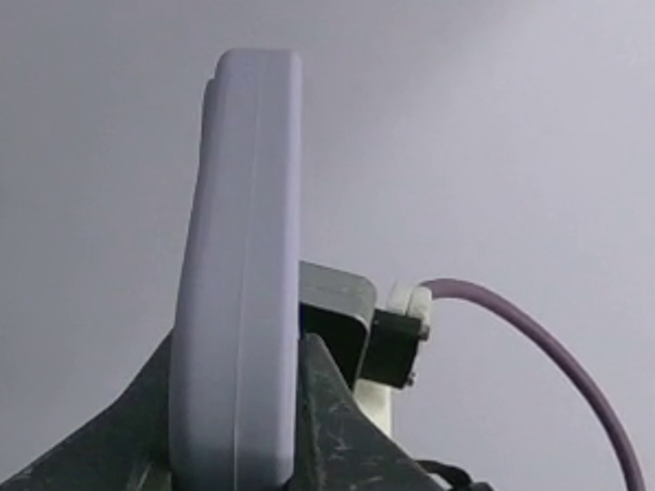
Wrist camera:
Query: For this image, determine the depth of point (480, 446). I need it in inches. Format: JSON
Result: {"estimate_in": 32.8}
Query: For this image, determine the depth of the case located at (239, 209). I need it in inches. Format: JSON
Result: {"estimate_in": 4.3}
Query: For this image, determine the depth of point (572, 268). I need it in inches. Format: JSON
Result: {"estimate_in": 33.3}
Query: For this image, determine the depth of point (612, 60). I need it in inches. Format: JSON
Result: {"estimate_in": 33.3}
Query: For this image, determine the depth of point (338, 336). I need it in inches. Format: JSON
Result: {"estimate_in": 11.1}
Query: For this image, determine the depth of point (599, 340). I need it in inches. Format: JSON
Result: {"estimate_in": 33.5}
